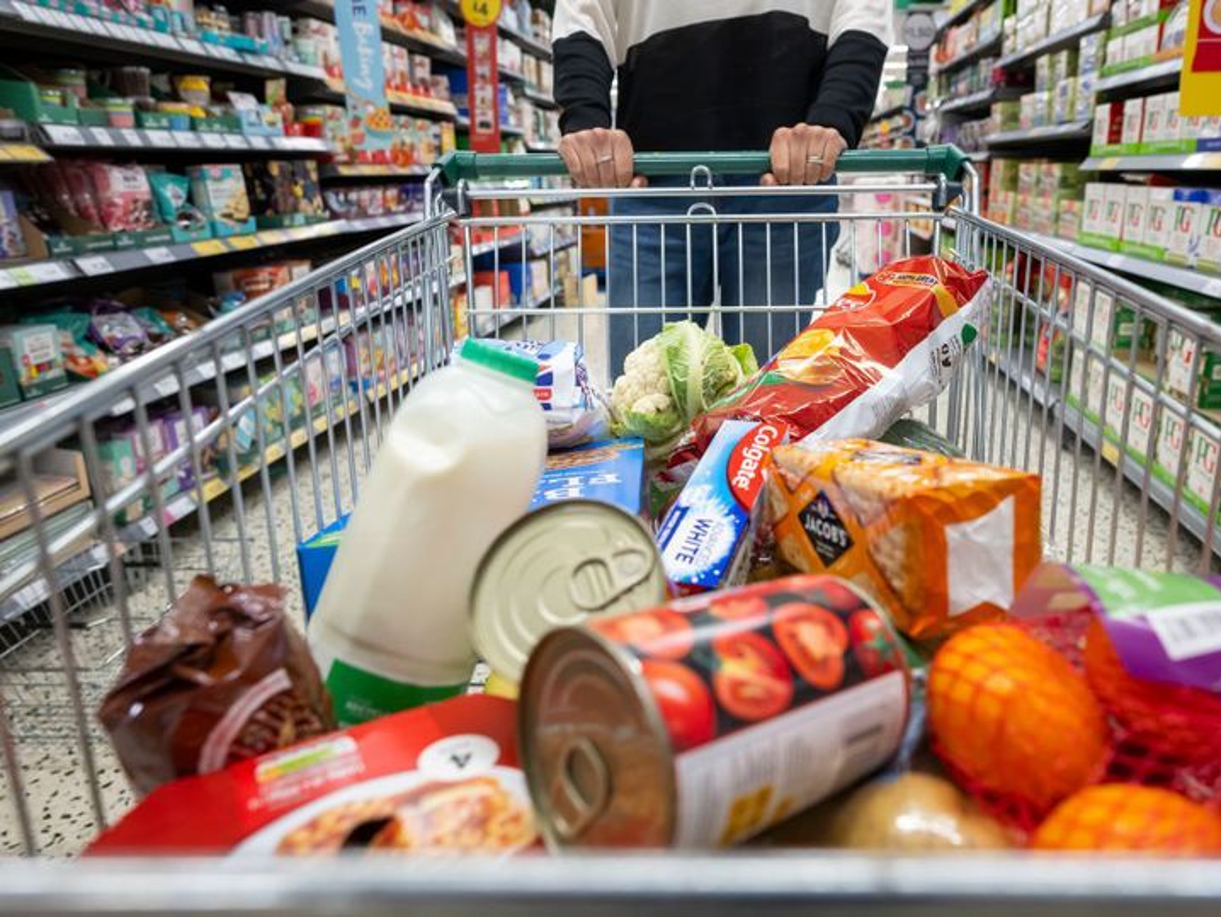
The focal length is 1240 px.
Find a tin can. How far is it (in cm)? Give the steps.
Position in the image: (709, 715)
Endpoints: (522, 763), (903, 660)
Apparent size = √((903 - 522)² + (763 - 660)²) = 395 px
Physical size ≈ 13.2 cm
Depth = focal length · physical size / apparent size = 1240 · 13.2 / 395 = 41.4 cm
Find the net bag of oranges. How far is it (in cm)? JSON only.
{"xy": [1123, 710], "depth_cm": 45.5}
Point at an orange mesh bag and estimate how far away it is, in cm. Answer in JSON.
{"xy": [1175, 681], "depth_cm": 44.3}
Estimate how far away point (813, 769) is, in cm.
42.5
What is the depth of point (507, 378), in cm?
58.5
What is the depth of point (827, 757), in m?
0.429
